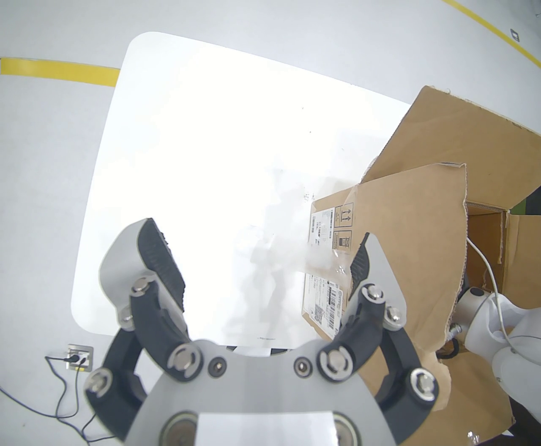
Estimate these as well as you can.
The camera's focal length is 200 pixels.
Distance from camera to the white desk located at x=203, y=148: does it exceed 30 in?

no

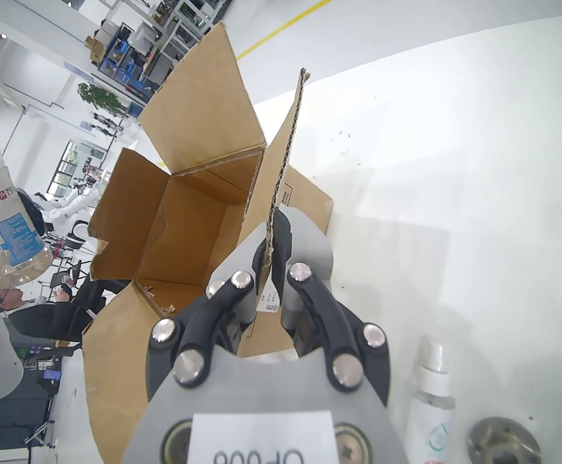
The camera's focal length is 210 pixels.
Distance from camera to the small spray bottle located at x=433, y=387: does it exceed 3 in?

yes

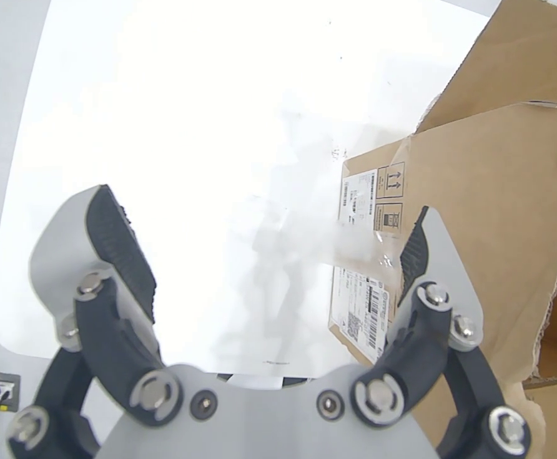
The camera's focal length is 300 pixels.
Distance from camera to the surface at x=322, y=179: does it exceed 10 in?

yes

